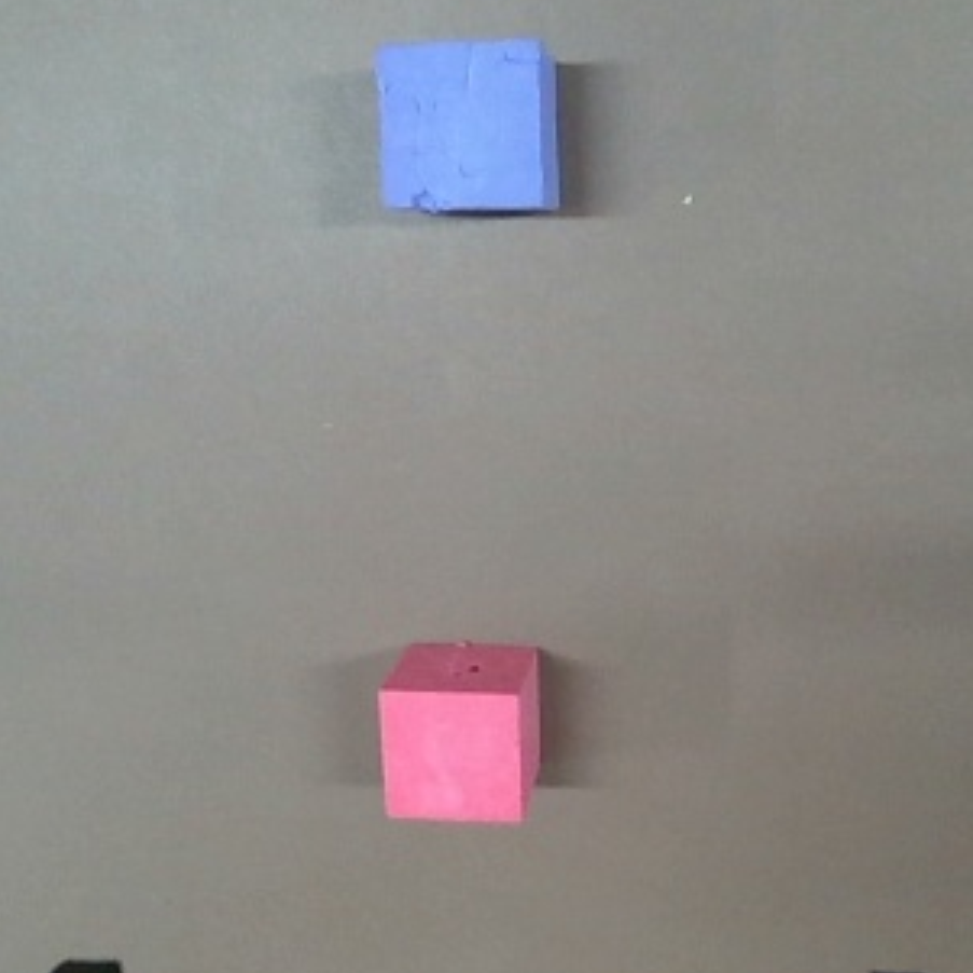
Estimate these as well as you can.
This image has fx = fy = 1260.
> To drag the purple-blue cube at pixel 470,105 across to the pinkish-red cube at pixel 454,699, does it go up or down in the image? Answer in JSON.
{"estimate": "down"}
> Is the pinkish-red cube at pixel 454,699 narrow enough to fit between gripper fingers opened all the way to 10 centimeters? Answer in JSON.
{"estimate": true}
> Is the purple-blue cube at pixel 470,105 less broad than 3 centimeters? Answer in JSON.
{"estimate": false}
